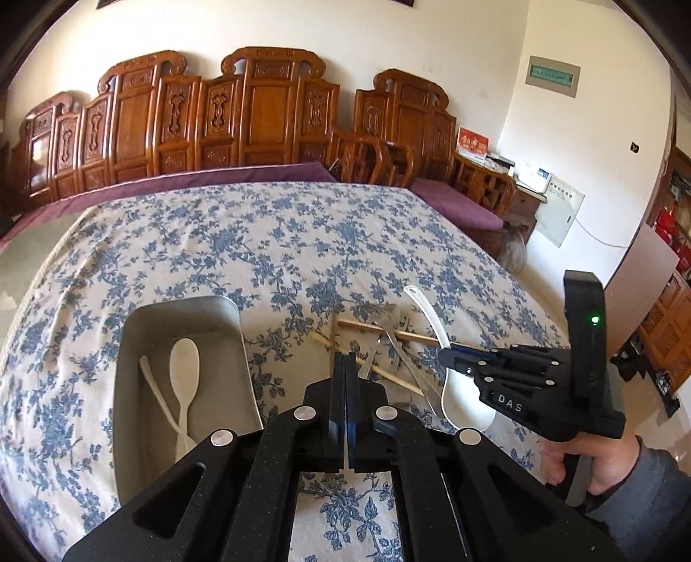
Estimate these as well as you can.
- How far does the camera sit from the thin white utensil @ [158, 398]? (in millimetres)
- ~182 millimetres
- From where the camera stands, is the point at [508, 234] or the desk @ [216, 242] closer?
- the desk @ [216, 242]
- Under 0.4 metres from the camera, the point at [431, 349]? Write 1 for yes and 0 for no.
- 1
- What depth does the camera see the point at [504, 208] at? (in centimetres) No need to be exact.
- ~117 centimetres
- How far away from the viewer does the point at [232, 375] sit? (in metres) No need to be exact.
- ~0.23 metres
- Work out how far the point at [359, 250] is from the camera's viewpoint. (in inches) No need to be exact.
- ~18 inches
